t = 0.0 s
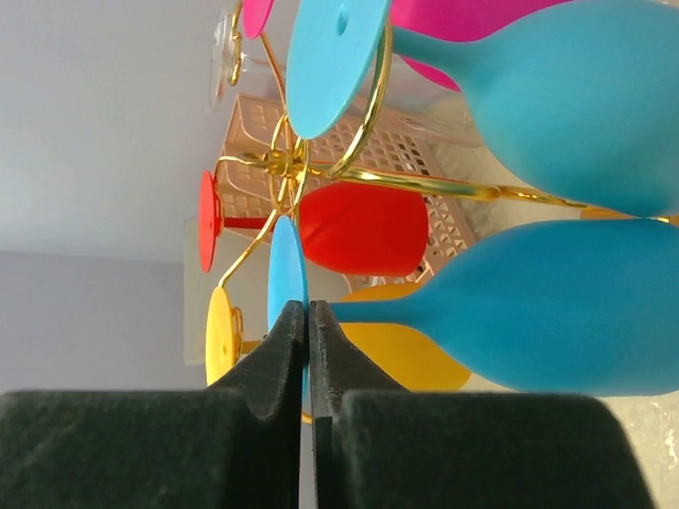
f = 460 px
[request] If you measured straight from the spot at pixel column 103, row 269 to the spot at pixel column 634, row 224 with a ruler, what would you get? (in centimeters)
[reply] Roughly 95.3cm.
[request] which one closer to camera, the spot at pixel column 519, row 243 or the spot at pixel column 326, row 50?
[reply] The spot at pixel column 326, row 50, it seems.
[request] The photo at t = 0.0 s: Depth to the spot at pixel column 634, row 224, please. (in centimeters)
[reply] It's 20.3cm away.
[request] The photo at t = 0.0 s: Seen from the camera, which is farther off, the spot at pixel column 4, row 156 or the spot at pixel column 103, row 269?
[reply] The spot at pixel column 103, row 269 is the more distant one.
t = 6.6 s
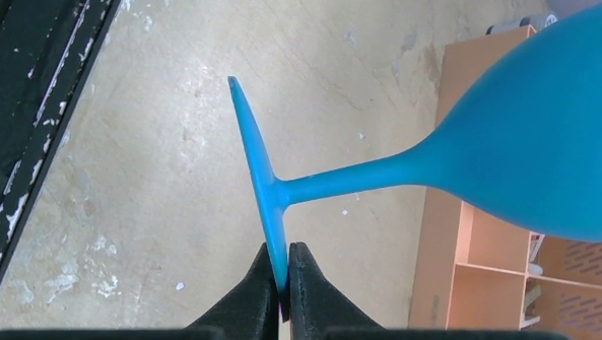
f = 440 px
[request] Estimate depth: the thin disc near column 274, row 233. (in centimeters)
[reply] Depth: 11.4cm.
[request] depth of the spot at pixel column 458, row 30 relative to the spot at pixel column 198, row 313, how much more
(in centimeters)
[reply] Roughly 24.8cm farther from the camera.
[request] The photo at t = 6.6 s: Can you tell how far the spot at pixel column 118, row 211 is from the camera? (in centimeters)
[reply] Somewhere near 25.1cm.
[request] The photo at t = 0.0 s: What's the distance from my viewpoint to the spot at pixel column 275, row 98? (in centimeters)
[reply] Close to 61.9cm.
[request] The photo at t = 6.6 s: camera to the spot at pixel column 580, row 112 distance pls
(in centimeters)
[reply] The camera is 11.8cm from the spot at pixel column 580, row 112.
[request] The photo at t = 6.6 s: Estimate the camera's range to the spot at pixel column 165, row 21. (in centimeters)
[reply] The depth is 27.6cm.
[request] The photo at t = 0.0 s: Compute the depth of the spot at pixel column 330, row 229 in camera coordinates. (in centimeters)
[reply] Looks like 34.4cm.
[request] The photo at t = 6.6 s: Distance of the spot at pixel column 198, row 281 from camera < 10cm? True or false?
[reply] False.
